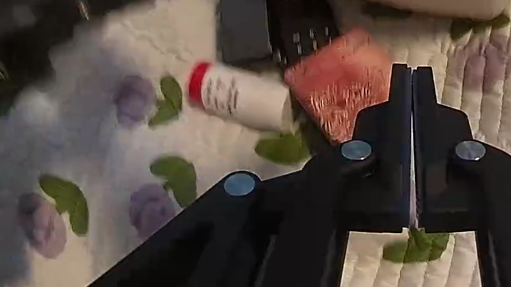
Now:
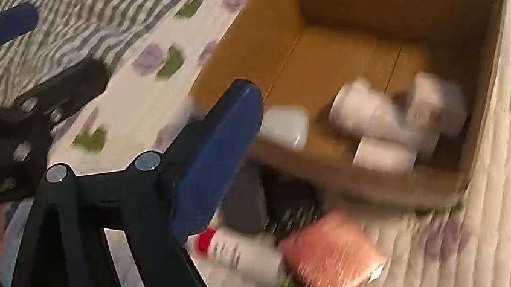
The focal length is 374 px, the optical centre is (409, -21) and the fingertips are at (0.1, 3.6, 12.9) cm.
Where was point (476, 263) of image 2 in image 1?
out of view
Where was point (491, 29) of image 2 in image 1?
out of view
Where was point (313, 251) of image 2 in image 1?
[328, 76]
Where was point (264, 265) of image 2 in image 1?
[267, 102]
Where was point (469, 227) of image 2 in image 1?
out of view
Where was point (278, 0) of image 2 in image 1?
out of view
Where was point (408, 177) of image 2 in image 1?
out of view
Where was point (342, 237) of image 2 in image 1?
[364, 61]
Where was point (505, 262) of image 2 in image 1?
out of view
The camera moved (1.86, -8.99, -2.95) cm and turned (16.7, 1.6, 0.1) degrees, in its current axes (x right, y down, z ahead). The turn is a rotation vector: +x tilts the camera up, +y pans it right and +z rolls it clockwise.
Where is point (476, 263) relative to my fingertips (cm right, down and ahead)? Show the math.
Match in image 1: out of view, so can't triangulate
Estimated depth ≈ 23.0 cm
Right of the camera ≈ 5.4 cm
Down from the camera ≈ 22.6 cm
Offset = (right, down, depth) − fingertips = (5.4, 22.6, 23.0) − (0.1, 3.6, 12.9) = (5.3, 19.0, 10.1) cm
Would closing now pinch that exact spot? no
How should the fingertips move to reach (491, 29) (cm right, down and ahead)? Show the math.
Match in image 1: out of view, so can't triangulate
Estimated depth ≈ 34.0 cm
Right of the camera ≈ 7.6 cm
Down from the camera ≈ 4.7 cm
Offset = (right, down, depth) − fingertips = (7.6, 4.7, 34.0) − (0.1, 3.6, 12.9) = (7.5, 1.1, 21.1) cm
Would closing now pinch that exact spot? no
